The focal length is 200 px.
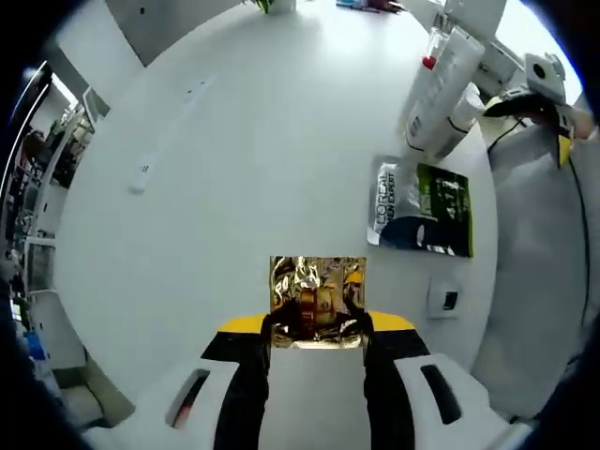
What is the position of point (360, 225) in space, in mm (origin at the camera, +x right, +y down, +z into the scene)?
(62, 1, 212)

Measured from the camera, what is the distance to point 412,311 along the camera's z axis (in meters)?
0.183

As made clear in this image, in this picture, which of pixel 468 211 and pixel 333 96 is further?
pixel 333 96

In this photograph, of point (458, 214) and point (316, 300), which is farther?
point (458, 214)

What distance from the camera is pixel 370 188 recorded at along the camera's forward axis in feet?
0.725

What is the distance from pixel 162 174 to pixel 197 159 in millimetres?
72

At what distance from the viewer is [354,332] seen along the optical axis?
108 mm

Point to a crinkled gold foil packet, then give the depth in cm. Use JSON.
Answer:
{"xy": [317, 283], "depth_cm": 11.6}

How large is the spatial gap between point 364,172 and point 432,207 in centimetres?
9.7

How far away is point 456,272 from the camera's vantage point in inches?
7.39

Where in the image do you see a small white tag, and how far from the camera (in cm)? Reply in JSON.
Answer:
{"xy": [442, 299], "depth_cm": 18.2}

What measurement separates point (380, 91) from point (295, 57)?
0.201 meters

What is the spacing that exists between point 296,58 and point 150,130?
13.71 inches

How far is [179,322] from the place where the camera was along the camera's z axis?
0.196 meters

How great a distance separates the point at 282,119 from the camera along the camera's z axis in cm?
25.9

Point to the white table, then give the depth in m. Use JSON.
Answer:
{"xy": [234, 169], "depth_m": 0.243}

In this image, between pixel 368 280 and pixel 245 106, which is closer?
pixel 368 280

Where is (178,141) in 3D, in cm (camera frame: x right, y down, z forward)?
(-21.7, -14.4, 27.1)

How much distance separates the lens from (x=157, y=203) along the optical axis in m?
0.242

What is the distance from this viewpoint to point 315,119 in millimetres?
255

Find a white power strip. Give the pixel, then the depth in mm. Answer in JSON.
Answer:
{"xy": [150, 158], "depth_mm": 270}
